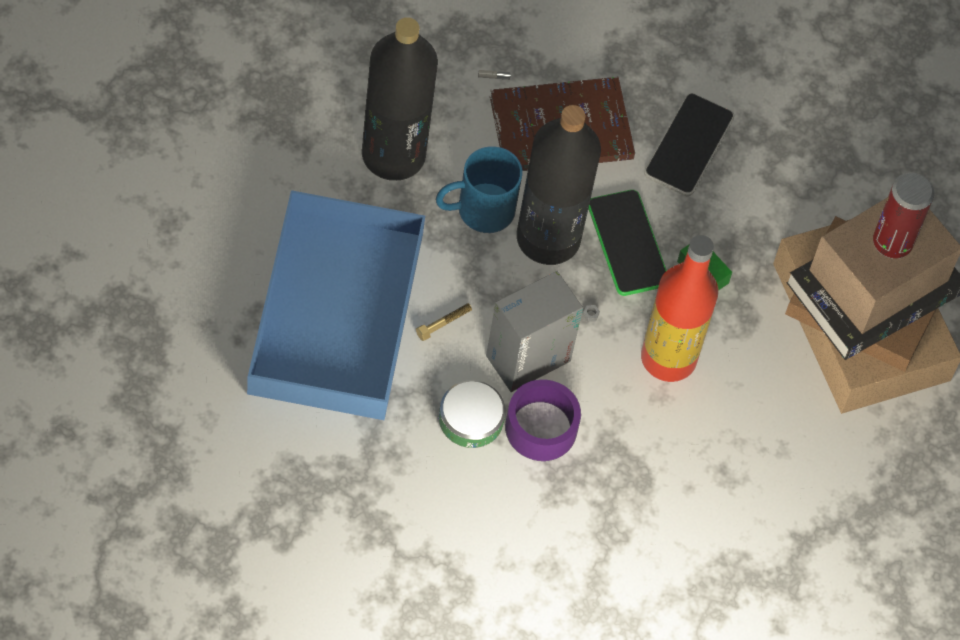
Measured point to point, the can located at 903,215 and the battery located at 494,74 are 70 centimeters apart.
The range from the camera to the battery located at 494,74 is 430 centimeters.
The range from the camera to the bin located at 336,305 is 412 centimeters.
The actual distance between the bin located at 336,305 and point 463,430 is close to 26 centimeters.
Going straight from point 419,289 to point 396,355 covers 14 centimeters.
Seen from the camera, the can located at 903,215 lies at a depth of 387 centimeters.
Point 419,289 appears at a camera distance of 415 centimeters.
